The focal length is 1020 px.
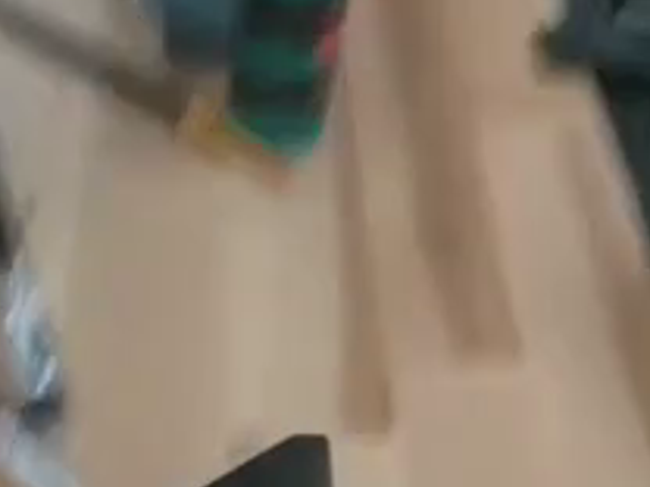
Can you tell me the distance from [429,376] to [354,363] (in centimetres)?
2.2

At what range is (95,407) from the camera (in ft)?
0.889

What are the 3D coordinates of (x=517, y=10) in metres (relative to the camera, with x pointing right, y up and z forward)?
(0.083, 0.100, 0.431)

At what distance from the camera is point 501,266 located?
0.325 m

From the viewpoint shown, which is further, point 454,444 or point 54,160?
point 54,160

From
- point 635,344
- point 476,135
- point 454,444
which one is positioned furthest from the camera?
point 476,135

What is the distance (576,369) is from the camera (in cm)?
29.9

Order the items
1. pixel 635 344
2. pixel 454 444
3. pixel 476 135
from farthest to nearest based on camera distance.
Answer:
1. pixel 476 135
2. pixel 635 344
3. pixel 454 444

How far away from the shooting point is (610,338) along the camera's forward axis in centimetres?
30.9

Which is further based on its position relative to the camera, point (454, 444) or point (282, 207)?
point (282, 207)

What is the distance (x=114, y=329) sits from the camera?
0.949 ft

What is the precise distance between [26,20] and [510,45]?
0.589 feet

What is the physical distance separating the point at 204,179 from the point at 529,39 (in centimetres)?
16.1

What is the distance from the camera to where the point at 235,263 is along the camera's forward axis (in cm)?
31.1

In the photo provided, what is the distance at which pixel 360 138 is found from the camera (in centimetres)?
35.8

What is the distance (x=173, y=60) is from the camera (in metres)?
0.371

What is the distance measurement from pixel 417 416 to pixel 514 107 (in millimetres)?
151

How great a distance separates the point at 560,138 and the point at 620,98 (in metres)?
0.043

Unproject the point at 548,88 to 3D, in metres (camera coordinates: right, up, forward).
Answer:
(0.089, 0.061, 0.395)

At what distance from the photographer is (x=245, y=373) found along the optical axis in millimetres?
284

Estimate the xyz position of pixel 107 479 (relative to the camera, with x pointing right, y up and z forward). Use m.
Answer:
(-0.051, -0.058, 0.258)

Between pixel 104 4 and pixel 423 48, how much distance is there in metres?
0.117
